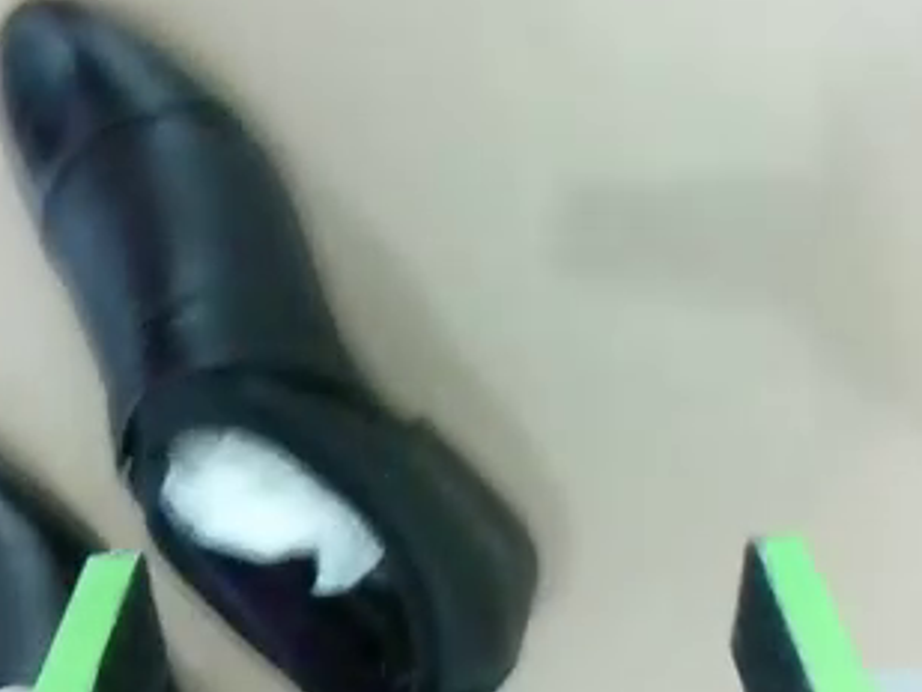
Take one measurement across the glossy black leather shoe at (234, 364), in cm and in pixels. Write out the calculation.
Actual size ≈ 7.5 cm
Endpoints: (117, 446), (326, 302)
Size in the image = √((326 - 117)² + (446 - 302)²) = 254 px
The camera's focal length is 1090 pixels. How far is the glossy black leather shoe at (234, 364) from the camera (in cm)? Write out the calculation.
Depth = focal length · actual size / size in the image = 1090 · 7.5 / 254 = 32.2 cm
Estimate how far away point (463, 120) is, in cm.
34.3
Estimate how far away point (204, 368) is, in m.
0.28
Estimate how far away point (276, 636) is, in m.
0.30
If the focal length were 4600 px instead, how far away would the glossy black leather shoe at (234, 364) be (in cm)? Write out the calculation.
Depth = focal length · actual size / size in the image = 4600 · 7.5 / 254 = 135.8 cm
